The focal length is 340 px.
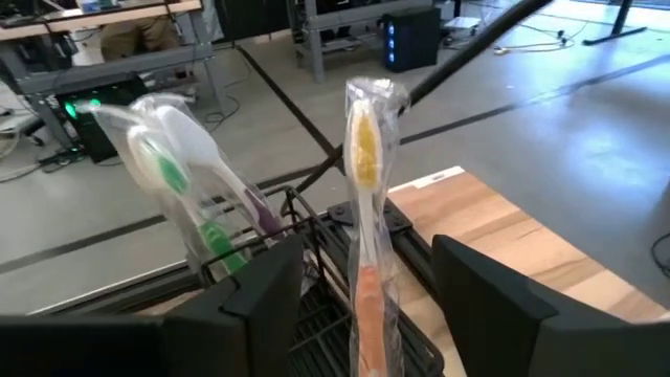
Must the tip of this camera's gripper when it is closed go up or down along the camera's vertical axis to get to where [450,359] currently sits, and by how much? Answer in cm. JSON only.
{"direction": "down", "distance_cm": 9.7}

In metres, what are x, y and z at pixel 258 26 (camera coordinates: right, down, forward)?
(-1.024, -2.170, 4.506)

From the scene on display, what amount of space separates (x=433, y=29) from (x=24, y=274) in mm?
3262

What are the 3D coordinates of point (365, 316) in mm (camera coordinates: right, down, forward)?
(13, 53, 142)

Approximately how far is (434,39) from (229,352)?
344.5 centimetres

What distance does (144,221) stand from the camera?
5.742 ft

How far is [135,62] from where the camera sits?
7.541ft

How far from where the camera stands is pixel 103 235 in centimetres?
168.8

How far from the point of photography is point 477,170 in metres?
1.840

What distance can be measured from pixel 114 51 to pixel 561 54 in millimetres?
3769

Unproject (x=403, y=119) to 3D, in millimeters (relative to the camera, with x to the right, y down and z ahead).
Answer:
(479, -492, 2388)

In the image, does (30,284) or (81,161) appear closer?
(30,284)

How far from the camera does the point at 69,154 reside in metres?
2.382

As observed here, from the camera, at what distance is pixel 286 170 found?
2012 mm

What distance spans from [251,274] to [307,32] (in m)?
3.294

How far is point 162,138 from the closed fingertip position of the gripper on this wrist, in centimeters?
8.5

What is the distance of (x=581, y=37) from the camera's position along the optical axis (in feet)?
11.083

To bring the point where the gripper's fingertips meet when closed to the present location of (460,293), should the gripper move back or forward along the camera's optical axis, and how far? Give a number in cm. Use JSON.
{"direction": "back", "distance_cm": 2.5}

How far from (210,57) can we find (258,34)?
7.473 ft

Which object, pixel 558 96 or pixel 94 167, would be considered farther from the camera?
pixel 558 96

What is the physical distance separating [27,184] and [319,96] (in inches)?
82.64

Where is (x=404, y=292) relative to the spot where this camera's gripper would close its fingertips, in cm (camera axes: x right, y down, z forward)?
(4.6, 6.5, 16.8)

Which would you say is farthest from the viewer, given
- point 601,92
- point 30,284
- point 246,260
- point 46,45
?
point 601,92

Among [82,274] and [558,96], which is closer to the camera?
[82,274]

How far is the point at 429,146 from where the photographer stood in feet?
6.845

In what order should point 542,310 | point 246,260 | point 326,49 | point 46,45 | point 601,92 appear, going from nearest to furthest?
point 542,310 < point 246,260 < point 46,45 < point 601,92 < point 326,49

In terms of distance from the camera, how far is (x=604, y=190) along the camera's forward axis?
5.314 feet
